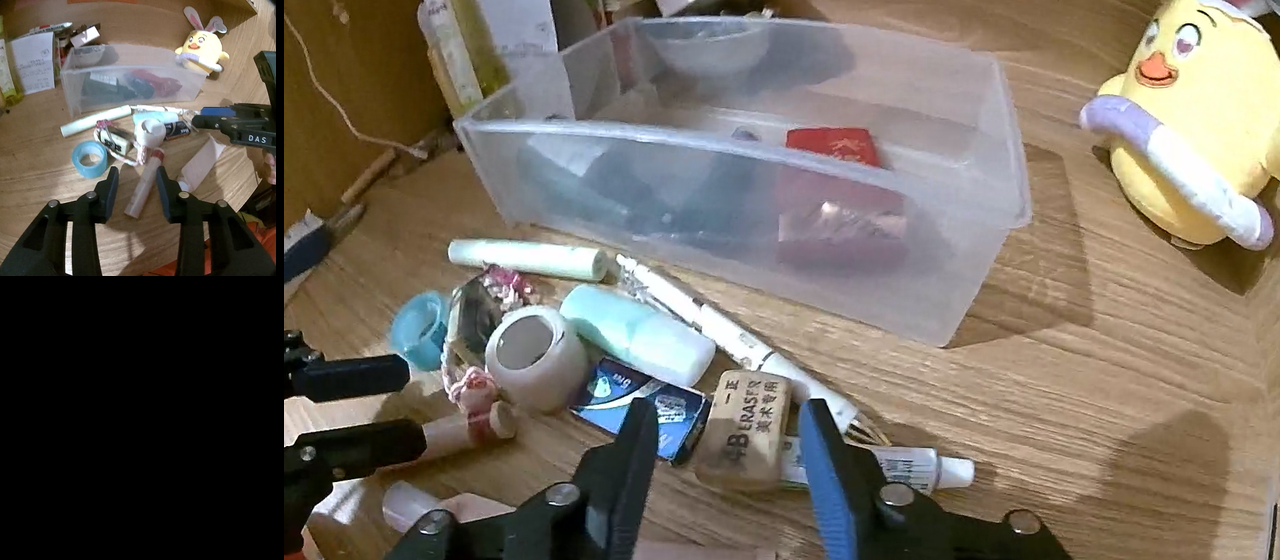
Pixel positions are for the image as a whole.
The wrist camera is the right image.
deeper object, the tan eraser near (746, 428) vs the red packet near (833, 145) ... red packet
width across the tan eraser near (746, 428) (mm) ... 24
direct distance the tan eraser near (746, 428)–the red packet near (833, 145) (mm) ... 187
